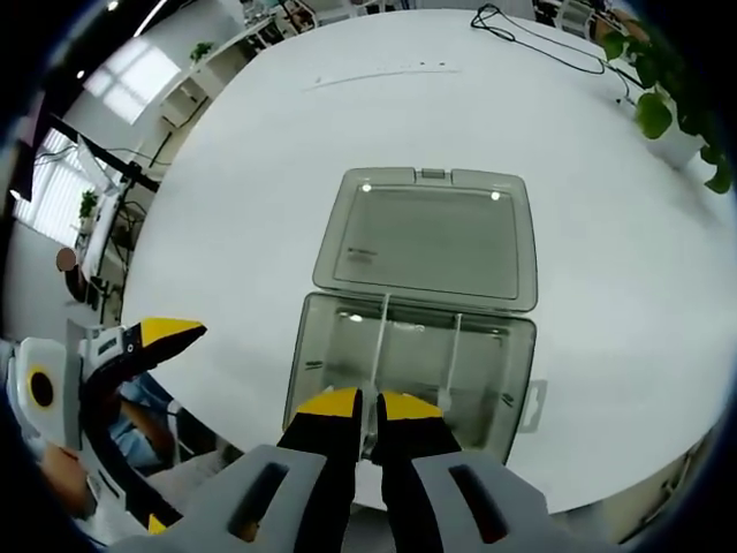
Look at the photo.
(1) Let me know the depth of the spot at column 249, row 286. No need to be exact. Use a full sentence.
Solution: From the viewpoint of this photo, the spot at column 249, row 286 is 25cm away.
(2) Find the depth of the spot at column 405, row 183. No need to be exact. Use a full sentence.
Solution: Looking through the camera, the spot at column 405, row 183 is about 20cm away.
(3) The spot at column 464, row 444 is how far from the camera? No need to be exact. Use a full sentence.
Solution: The depth of the spot at column 464, row 444 is 15cm.
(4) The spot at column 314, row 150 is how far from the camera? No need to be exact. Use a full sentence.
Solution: The camera sees the spot at column 314, row 150 at a depth of 28cm.
